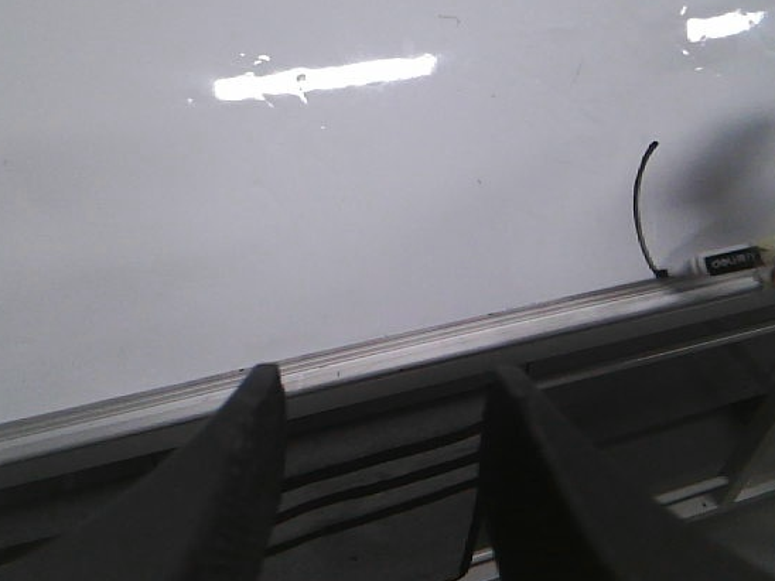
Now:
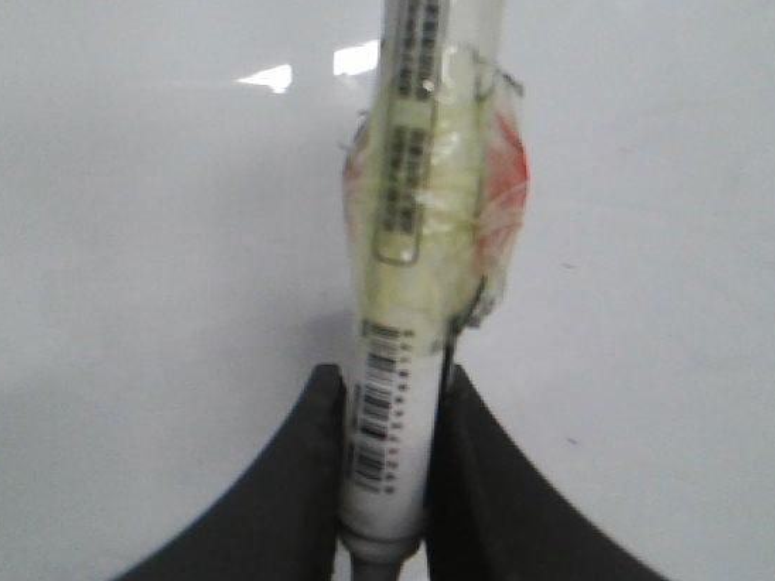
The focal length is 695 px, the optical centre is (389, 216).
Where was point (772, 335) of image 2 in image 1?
[597, 150]
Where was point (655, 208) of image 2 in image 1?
[546, 72]
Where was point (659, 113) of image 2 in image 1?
[554, 25]
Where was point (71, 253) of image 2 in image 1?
[285, 32]
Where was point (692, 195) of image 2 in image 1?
[565, 69]
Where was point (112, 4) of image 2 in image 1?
out of view
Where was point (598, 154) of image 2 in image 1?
[523, 39]
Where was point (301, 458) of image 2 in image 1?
on the gripper
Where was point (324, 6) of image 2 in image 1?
out of view
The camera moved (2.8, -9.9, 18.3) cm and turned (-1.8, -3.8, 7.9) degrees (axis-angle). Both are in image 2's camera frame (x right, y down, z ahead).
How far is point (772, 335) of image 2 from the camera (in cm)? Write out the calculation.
Same point in image 1: (597, 150)
Lens distortion: small
Corrected for the turn = (597, 150) rotated by (1.8, 3.8, -7.9) degrees = (636, 94)
Parallax in y = 94 - 335 = -241 px
Pixels from centre = 94 - 216 = -122 px
Depth = (focal length * move down - pixels from centre * move ahead) / parallax = (695 * (-9.9) - (-122) * 18.3) / (-241) = (-6880.5 - (-2232.6)) / (-241) = -4647.9 / (-241) = 19.3 cm
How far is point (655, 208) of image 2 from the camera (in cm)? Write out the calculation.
Same point in image 1: (546, 72)
Lens distortion: small
Corrected for the turn = (546, 72) rotated by (1.8, 3.8, -7.9) degrees = (573, 23)
Parallax in y = 23 - 208 = -185 px
Pixels from centre = 23 - 216 = -193 px
Depth = (focal length * move down - pixels from centre * move ahead) / parallax = (695 * (-9.9) - (-193) * 18.3) / (-185) = (-6880.5 - (-3531.9)) / (-185) = -3348.6 / (-185) = 18.1 cm
